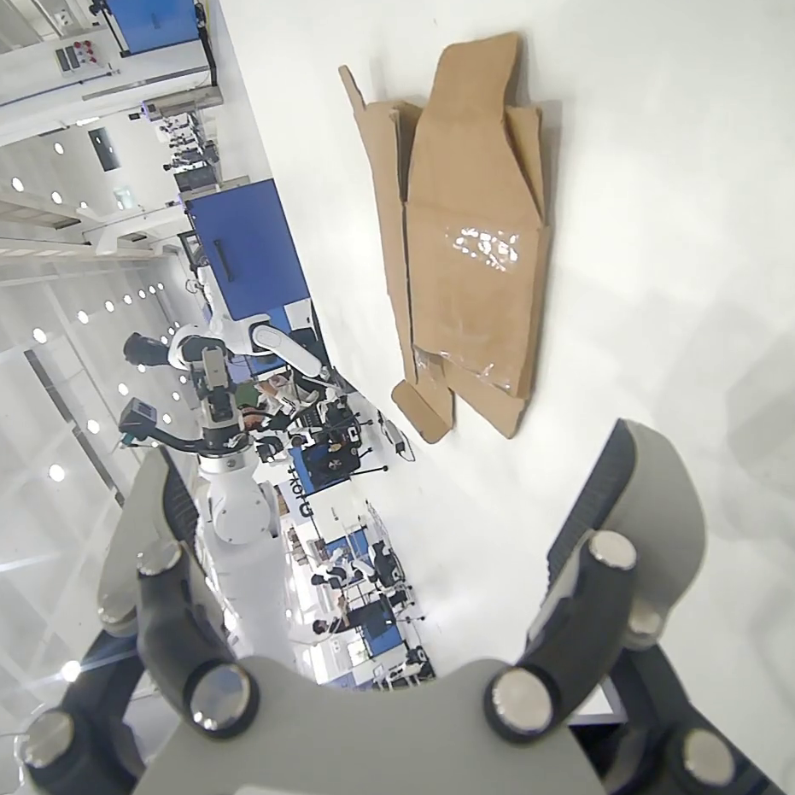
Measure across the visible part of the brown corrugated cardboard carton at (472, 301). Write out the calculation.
Actual size: about 17.5 cm
Edges: (436, 73), (493, 425)
Size in pixels = sqrt((493 - 436)^2 + (425 - 73)^2) = 357 px
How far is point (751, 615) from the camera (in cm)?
12.7
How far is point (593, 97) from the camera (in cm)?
11.7
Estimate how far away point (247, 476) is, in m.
0.590
